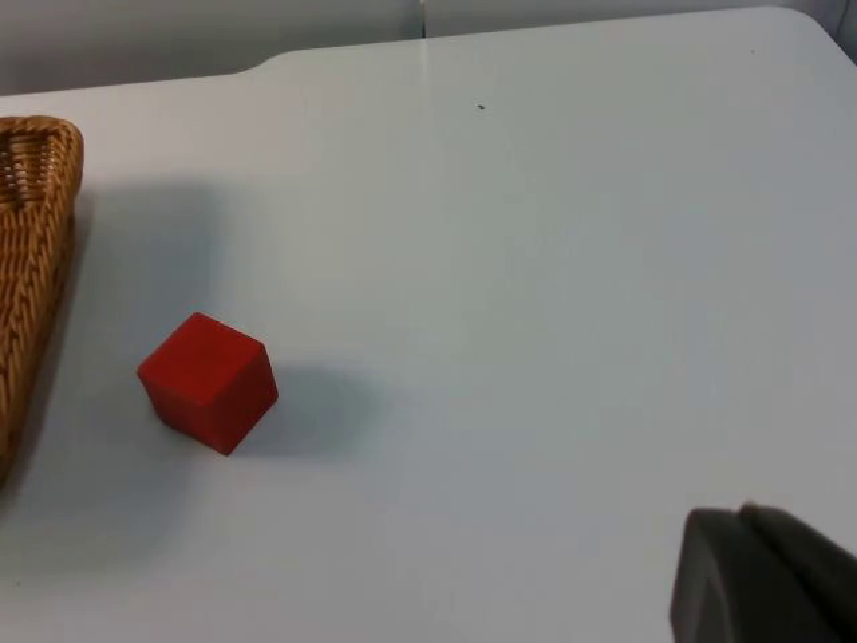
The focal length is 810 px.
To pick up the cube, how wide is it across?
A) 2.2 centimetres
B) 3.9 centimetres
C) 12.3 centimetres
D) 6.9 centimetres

D)

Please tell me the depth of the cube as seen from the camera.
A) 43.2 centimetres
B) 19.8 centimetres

A)

